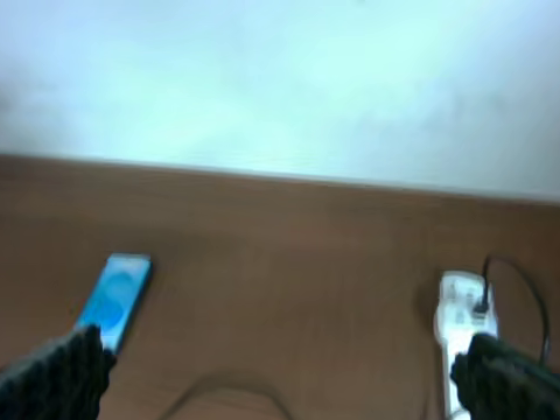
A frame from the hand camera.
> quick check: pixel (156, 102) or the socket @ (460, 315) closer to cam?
socket @ (460, 315)
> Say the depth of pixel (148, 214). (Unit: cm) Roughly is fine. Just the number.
68
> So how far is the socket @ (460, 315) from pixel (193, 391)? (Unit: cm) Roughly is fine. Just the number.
35
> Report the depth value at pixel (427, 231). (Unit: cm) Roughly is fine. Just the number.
62
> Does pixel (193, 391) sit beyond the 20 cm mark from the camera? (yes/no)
yes
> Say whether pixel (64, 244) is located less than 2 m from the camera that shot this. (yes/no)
yes
